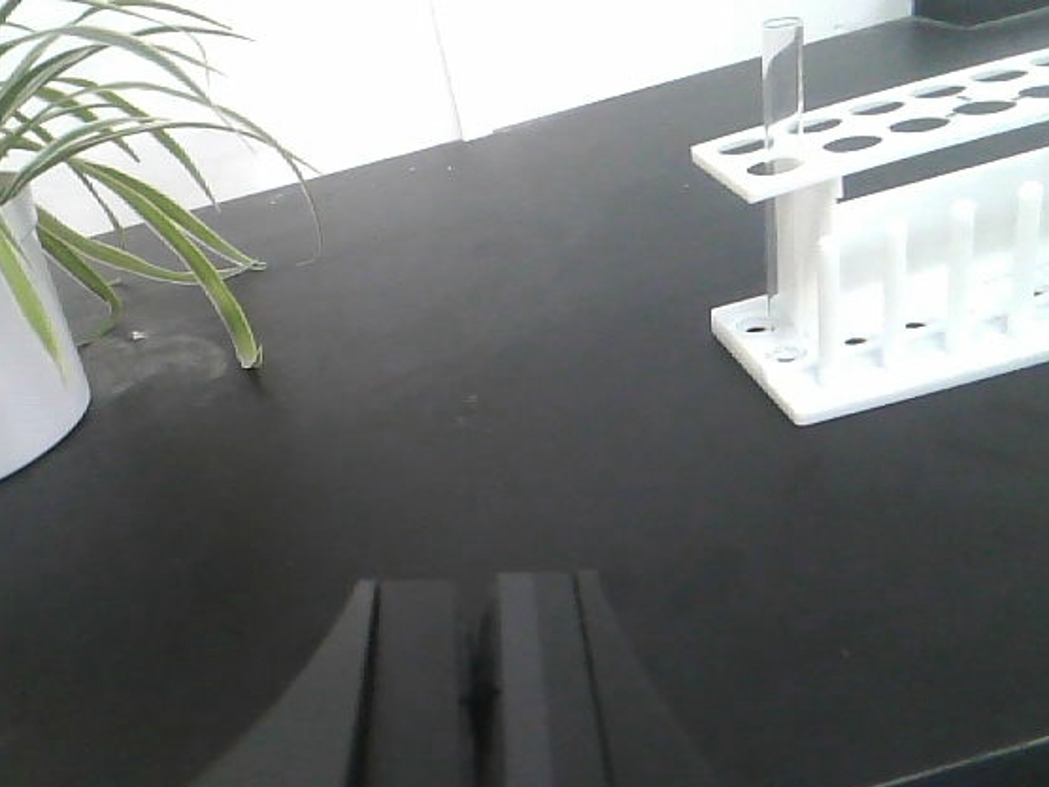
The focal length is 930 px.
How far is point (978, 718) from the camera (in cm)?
26.0
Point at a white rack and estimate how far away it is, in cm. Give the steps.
Pixel: (955, 278)
Endpoints: (877, 94), (954, 384)
Size in the image = sqrt((954 - 877)**2 + (384 - 94)**2) = 300 px
Physical size ~ 13.4 cm
Distance = focal length * physical size / size in the image = 930 * 13.4 / 300 = 41.5 cm
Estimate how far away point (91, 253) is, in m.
0.641
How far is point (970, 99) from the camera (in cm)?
39.4
